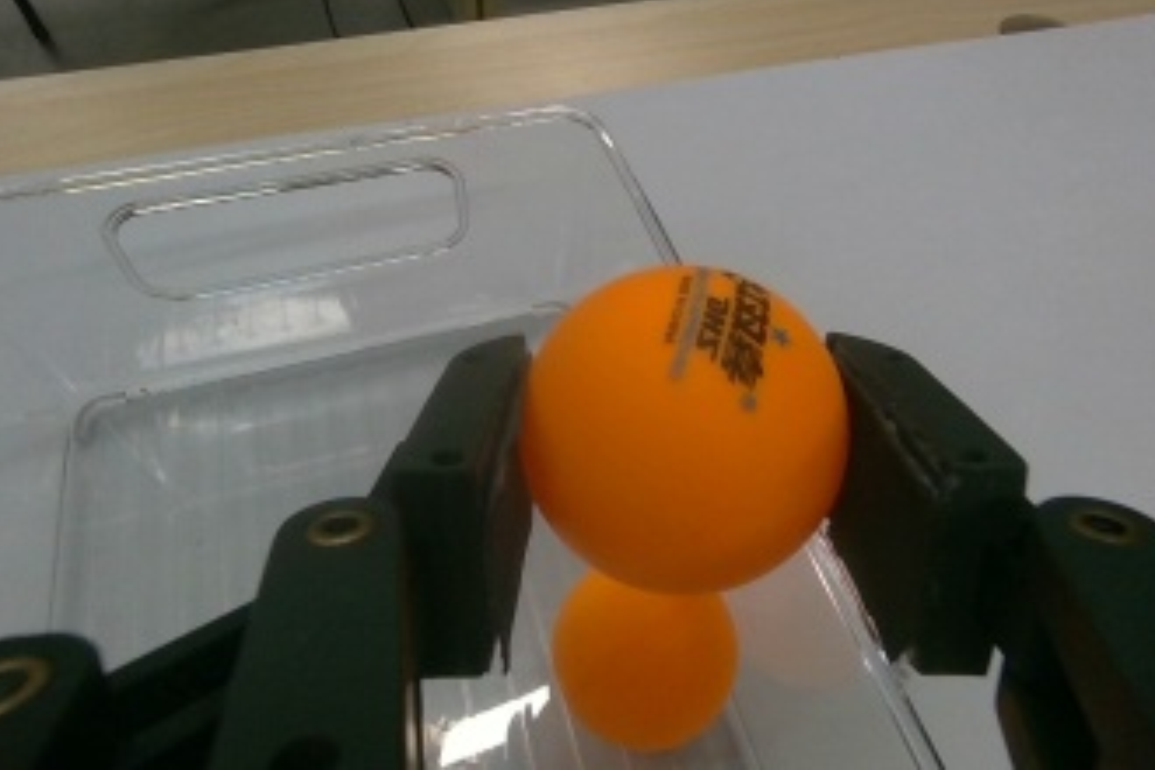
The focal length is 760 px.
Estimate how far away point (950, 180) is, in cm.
31.0
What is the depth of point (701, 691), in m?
0.15
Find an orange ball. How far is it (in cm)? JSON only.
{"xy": [687, 411], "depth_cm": 7.1}
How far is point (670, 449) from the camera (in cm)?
7.2
